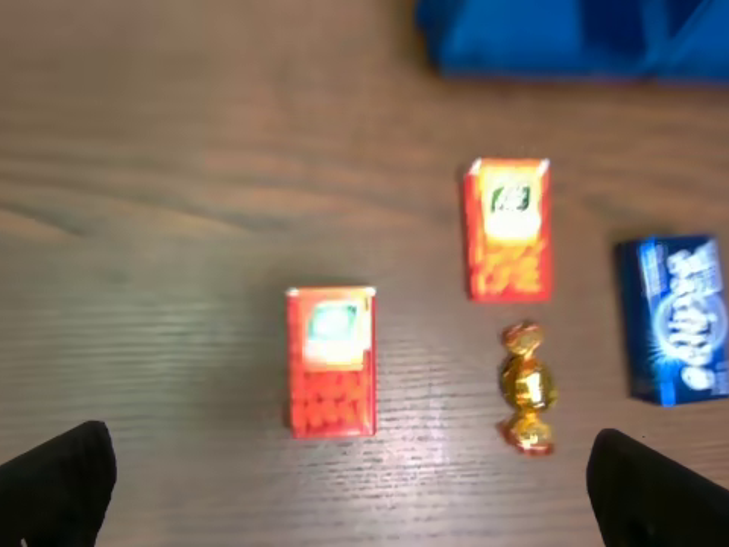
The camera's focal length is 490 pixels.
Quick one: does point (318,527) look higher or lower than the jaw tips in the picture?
In the picture, point (318,527) appears lower than the jaw tips.
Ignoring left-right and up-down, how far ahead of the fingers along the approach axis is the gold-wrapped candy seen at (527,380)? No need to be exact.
About 4 in along the axis.
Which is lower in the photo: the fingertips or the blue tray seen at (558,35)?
The fingertips are lower in the photo.
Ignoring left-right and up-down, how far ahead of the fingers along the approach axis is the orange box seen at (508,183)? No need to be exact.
About 6 in along the axis.
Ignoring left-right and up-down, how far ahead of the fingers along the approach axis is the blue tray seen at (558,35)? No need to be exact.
About 8 in along the axis.
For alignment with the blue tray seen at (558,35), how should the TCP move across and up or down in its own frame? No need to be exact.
The alignment correction needed for the blue tray seen at (558,35) in the gripper's frame is 4 in to the right and 3 in up.
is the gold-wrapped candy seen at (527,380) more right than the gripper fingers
Yes.
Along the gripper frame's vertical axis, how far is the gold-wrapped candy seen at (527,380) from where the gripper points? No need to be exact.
For the arm to point straight at the gold-wrapped candy seen at (527,380), its up/down shift in gripper coordinates is 3 in down.
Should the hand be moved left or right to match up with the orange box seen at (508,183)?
Right.
